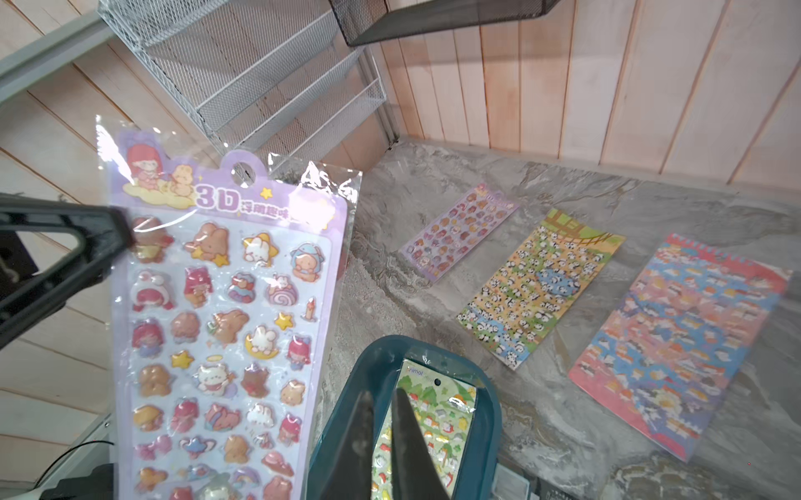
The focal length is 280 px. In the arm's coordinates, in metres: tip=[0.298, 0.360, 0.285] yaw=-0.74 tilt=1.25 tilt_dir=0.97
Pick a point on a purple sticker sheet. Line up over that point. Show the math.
Purple sticker sheet: at (216, 346)
Spot straight below the gripper: (488, 487)
Error right in the picture ≈ -0.086 m
Error up in the picture ≈ 0.031 m
Picture right, in the arm's axes = (cos(yaw), sin(yaw)) = (cos(-0.74), sin(-0.74)) = (0.738, -0.674)
Picture up, in the arm's axes = (-sin(yaw), cos(yaw)) = (0.674, 0.738)
Move = error right * picture right + error up * picture up = -0.086 * (0.738, -0.674) + 0.031 * (0.674, 0.738) = (-0.043, 0.081) m
Target = tip + move = (0.298, 0.360) + (-0.043, 0.081) = (0.255, 0.441) m
Length of the move = sqrt((-0.043)^2 + 0.081^2) = 0.092 m
Lined up already (within 0.02 m)? 0.092 >= 0.02, so no
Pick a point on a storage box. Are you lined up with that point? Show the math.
Storage box: at (487, 432)
Spot straight below the gripper: (488, 487)
Error right in the picture ≈ 0.007 m
Error up in the picture ≈ 0.043 m
Picture right, in the arm's axes = (cos(yaw), sin(yaw)) = (cos(-0.74), sin(-0.74)) = (0.738, -0.674)
Picture up, in the arm's axes = (-sin(yaw), cos(yaw)) = (0.674, 0.738)
Move = error right * picture right + error up * picture up = 0.007 * (0.738, -0.674) + 0.043 * (0.674, 0.738) = (0.034, 0.027) m
Target = tip + move = (0.298, 0.360) + (0.034, 0.027) = (0.332, 0.387) m
Length of the move = sqrt(0.034^2 + 0.027^2) = 0.043 m
Lined up (within 0.02 m)? 0.043 >= 0.02, so no
